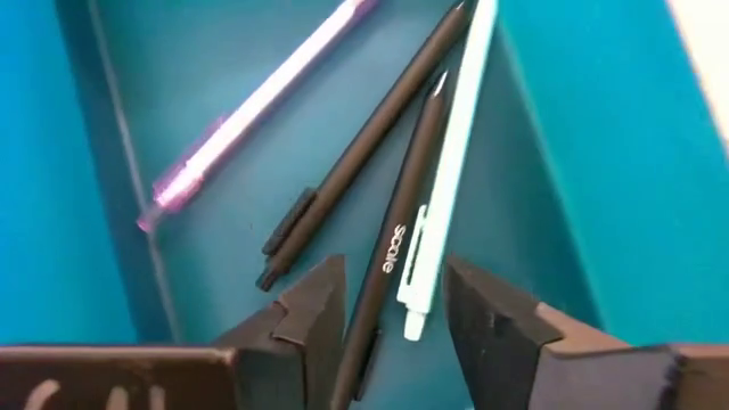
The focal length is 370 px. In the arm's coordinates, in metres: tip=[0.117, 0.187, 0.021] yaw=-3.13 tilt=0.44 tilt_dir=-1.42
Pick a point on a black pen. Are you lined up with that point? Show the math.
Black pen: at (304, 218)
Where the gripper would land: (399, 265)
Gap right in the picture ≈ -0.037 m
Gap up in the picture ≈ 0.018 m
Picture right, in the arm's axes = (cos(yaw), sin(yaw)) = (cos(-3.13), sin(-3.13)) = (-1.000, -0.012)
Picture up, in the arm's axes = (-sin(yaw), cos(yaw)) = (0.012, -1.000)
Move = gap right × picture right + gap up × picture up = -0.037 × (-1.000, -0.012) + 0.018 × (0.012, -1.000) = (0.037, -0.018) m
Goal = tip + move = (0.117, 0.187) + (0.037, -0.018) = (0.154, 0.169) m
Length of the move = √(0.037² + (-0.018)²) = 0.041 m
Lined up (within 0.02 m)? 0.041 ≥ 0.02, so no
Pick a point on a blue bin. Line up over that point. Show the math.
Blue bin: at (590, 216)
Where the gripper would land: (399, 265)
Gap right in the picture ≈ 0.069 m
Gap up in the picture ≈ 0.017 m
Picture right, in the arm's axes = (cos(yaw), sin(yaw)) = (cos(-3.13), sin(-3.13)) = (-1.000, -0.012)
Picture up, in the arm's axes = (-sin(yaw), cos(yaw)) = (0.012, -1.000)
Move = gap right × picture right + gap up × picture up = 0.069 × (-1.000, -0.012) + 0.017 × (0.012, -1.000) = (-0.069, -0.018) m
Goal = tip + move = (0.117, 0.187) + (-0.069, -0.018) = (0.048, 0.169) m
Length of the move = √((-0.069)² + (-0.018)²) = 0.071 m
Lined up before the move (within 0.02 m)? 0.071 ≥ 0.02, so no
